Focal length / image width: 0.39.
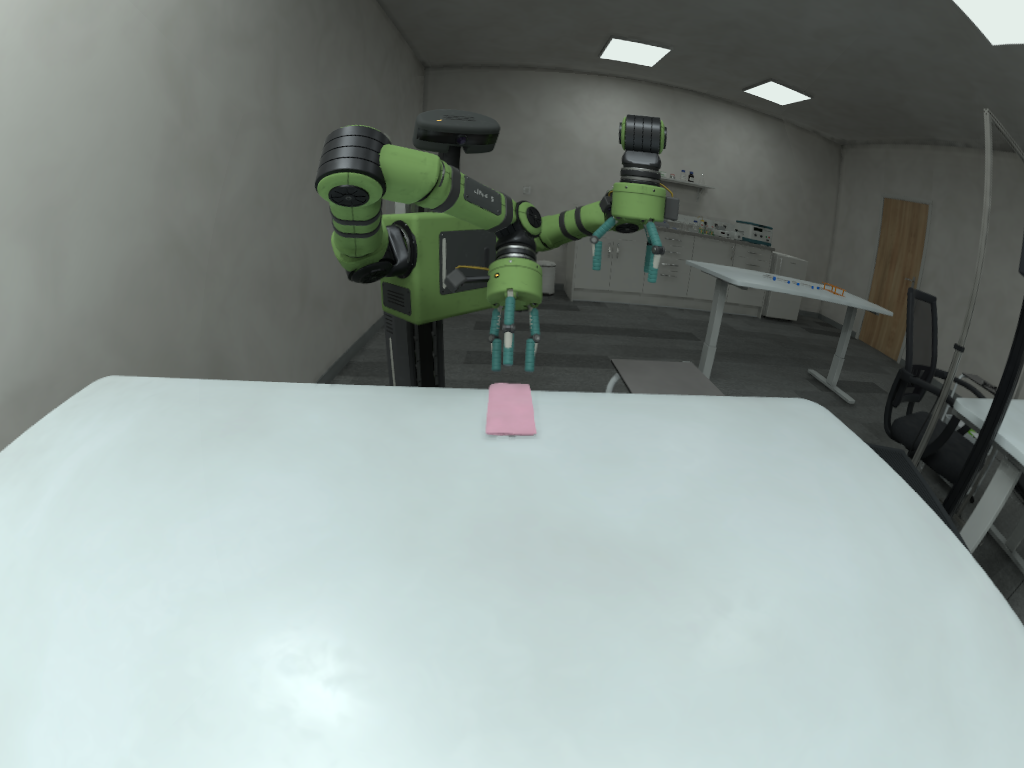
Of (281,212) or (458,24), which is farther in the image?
(458,24)

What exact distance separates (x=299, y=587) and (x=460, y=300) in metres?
0.689

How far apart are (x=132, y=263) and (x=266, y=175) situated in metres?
0.836

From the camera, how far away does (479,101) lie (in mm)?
3764

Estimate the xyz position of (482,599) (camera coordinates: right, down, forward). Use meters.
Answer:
(-0.021, 0.155, 0.257)

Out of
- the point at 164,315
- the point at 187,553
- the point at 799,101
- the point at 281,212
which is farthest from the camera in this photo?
the point at 799,101

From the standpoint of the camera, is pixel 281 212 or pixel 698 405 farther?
pixel 281 212

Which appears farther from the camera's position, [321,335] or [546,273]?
[546,273]

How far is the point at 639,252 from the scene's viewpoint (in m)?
3.995

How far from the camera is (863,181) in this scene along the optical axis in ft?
11.215

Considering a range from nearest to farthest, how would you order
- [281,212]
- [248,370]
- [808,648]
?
[808,648], [248,370], [281,212]

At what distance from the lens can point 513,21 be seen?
2.403 metres

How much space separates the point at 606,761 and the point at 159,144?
156.1 cm

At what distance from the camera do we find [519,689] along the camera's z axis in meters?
0.193

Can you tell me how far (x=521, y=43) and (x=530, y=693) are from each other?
442.8 centimetres

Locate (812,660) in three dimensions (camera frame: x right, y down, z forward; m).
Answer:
(0.219, 0.201, 0.180)

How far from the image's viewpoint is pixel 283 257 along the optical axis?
63.45 inches

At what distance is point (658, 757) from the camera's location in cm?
14.5

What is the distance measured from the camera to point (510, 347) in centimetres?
53.8

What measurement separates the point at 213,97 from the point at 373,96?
1874 mm

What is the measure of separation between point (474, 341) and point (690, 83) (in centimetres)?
394.2

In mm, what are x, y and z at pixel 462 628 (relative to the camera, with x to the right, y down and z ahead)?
(-34, 166, 234)

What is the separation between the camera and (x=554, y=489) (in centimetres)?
37.3
